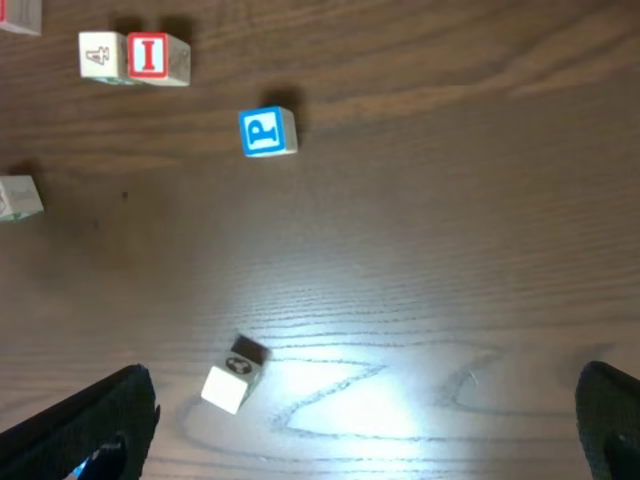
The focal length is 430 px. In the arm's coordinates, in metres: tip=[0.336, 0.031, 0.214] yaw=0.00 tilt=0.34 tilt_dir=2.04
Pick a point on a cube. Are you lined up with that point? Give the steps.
Cube: pixel (6, 195)
Where the gripper would land: (408, 246)
Offset right in the picture ≈ -0.310 m
Offset up in the picture ≈ 0.035 m
Picture right, in the arm's axes = (cos(yaw), sin(yaw)) = (cos(0.00), sin(0.00)) = (1.000, 0.000)
Picture up, in the arm's axes = (-sin(yaw), cos(yaw)) = (0.000, 1.000)
Move = offset right · picture right + offset up · picture up = -0.310 · (1.000, 0.000) + 0.035 · (0.000, 1.000) = (-0.310, 0.035) m
New position = tip + move = (0.336, 0.031) + (-0.310, 0.035) = (0.026, 0.066) m
Distance to move = √((-0.310)² + 0.035²) = 0.312 m
Lined up (within 0.02 m)? 0.312 ≥ 0.02, so no
